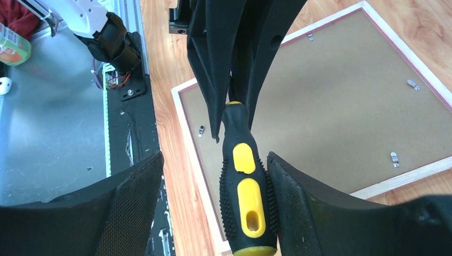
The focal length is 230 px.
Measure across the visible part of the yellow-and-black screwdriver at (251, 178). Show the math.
True span: about 2.7 cm
Opposite edges: (220, 179), (269, 178)
Span in the image = sqrt((269 - 220)^2 + (179 - 178)^2) = 49 px
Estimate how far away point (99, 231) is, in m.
0.070
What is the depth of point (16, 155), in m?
0.575
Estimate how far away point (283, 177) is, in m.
0.105
